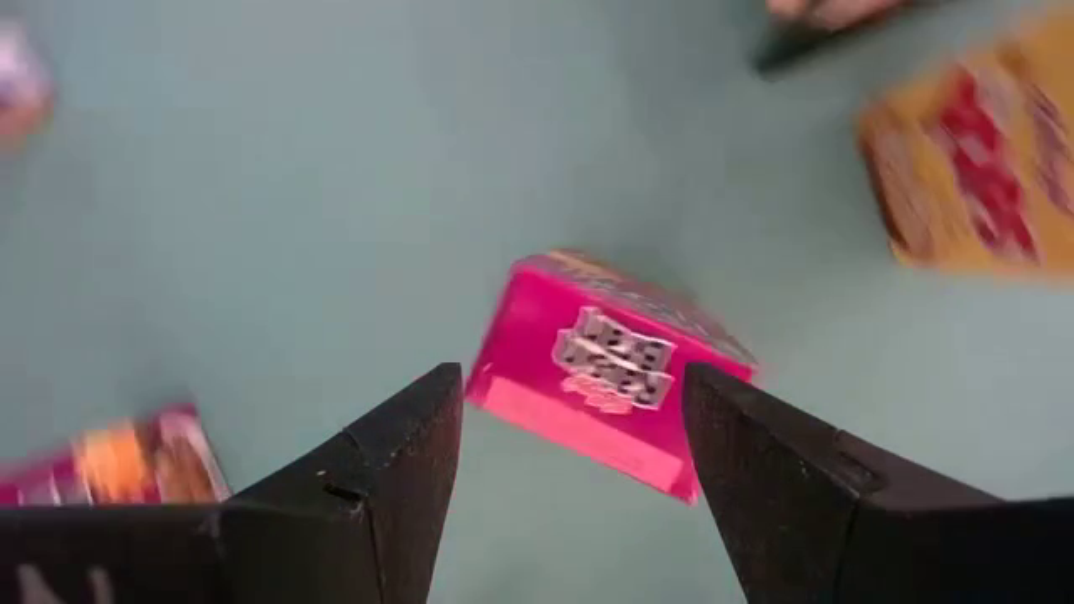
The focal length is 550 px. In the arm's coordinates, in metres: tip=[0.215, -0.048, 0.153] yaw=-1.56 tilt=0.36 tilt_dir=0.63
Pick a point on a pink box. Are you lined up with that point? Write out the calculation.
Pink box: pixel (594, 338)
Where the gripper would land: (605, 366)
Offset right in the picture ~ -0.002 m
Offset up in the picture ~ 0.008 m
Picture right, in the arm's axes = (cos(yaw), sin(yaw)) = (cos(-1.56), sin(-1.56)) = (0.011, -1.000)
Picture up, in the arm's axes = (-sin(yaw), cos(yaw)) = (1.000, 0.011)
Move = offset right * picture right + offset up * picture up = -0.002 * (0.011, -1.000) + 0.008 * (1.000, 0.011) = (0.008, 0.002) m
Goal = tip + move = (0.215, -0.048) + (0.008, 0.002) = (0.223, -0.046) m
Distance to move = sqrt(0.008**2 + 0.002**2) = 0.008 m
Lined up (within 0.02 m)? 0.008 < 0.02, so yes
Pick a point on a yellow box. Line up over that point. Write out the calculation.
Yellow box: pixel (964, 135)
Where the gripper would land: (605, 366)
Offset right in the picture ~ 0.107 m
Offset up in the picture ~ 0.068 m
Picture right, in the arm's axes = (cos(yaw), sin(yaw)) = (cos(-1.56), sin(-1.56)) = (0.011, -1.000)
Picture up, in the arm's axes = (-sin(yaw), cos(yaw)) = (1.000, 0.011)
Move = offset right * picture right + offset up * picture up = 0.107 * (0.011, -1.000) + 0.068 * (1.000, 0.011) = (0.069, -0.106) m
Goal = tip + move = (0.215, -0.048) + (0.069, -0.106) = (0.284, -0.154) m
Distance to move = sqrt(0.069**2 + (-0.106)**2) = 0.126 m
Already lined up (within 0.02 m)? 0.126 >= 0.02, so no
